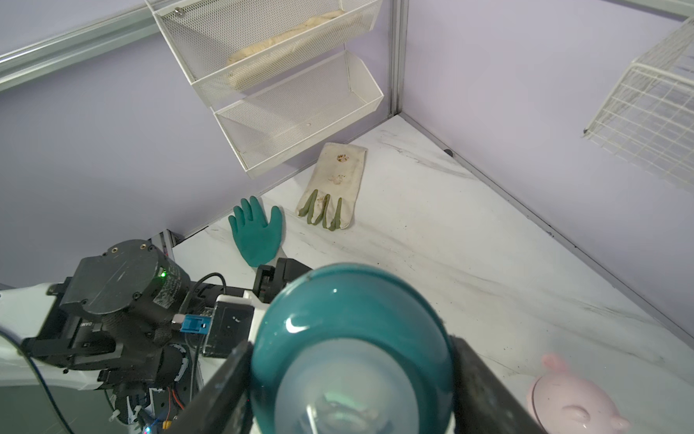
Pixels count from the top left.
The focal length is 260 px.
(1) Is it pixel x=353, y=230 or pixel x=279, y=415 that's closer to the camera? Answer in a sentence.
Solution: It looks like pixel x=279, y=415 is nearer.
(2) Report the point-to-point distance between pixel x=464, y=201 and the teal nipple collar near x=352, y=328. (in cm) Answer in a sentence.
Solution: They're about 60.6 cm apart.
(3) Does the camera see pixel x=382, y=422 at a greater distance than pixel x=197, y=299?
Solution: no
